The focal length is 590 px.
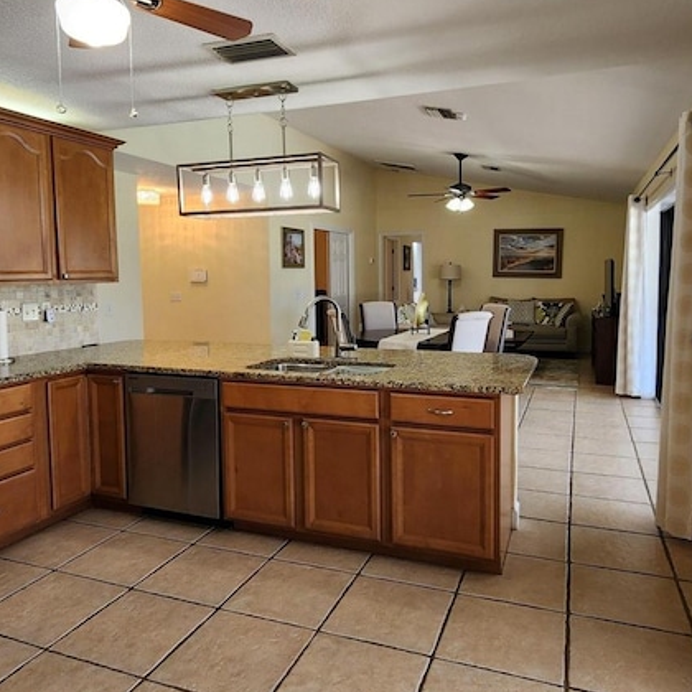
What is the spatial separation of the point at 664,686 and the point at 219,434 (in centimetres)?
208

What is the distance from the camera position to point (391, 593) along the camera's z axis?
2460 millimetres

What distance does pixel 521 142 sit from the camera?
553cm

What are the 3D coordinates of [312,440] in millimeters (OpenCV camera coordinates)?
(-155, 438, 2810)

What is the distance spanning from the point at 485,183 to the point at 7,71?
23.9 feet

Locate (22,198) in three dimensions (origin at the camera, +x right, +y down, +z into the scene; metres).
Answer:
(-1.71, -0.79, 3.17)

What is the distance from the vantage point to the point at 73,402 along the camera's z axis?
3.24 m

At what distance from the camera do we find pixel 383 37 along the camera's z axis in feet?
8.04

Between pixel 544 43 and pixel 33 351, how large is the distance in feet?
10.6

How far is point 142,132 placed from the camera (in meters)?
4.69

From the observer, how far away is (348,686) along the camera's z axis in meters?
1.93

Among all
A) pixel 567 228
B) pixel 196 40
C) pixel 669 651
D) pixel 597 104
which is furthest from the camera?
pixel 567 228

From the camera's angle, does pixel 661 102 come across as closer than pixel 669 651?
No

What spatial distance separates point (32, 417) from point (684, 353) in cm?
318

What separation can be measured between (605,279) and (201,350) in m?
6.61

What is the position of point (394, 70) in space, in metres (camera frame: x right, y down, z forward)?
(0.24, -1.36, 2.85)

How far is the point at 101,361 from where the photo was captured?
329 cm

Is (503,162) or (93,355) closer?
(93,355)

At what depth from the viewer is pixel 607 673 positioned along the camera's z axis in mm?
1958

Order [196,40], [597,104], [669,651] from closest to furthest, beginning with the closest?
1. [669,651]
2. [196,40]
3. [597,104]

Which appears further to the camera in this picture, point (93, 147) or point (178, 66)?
point (93, 147)

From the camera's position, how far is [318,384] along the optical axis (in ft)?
9.05

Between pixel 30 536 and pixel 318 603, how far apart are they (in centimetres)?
164
